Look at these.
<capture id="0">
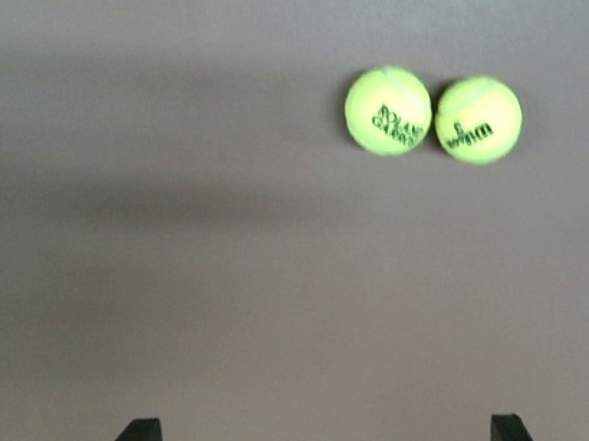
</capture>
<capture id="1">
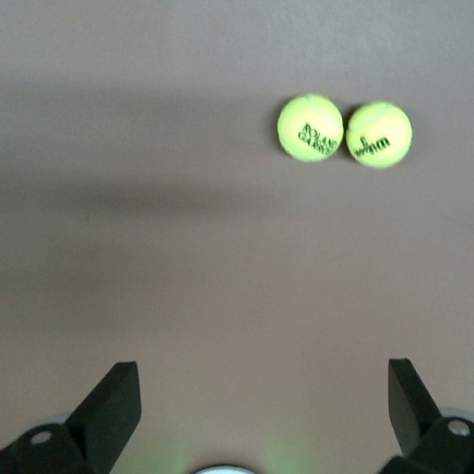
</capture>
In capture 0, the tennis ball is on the right.
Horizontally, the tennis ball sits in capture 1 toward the right.
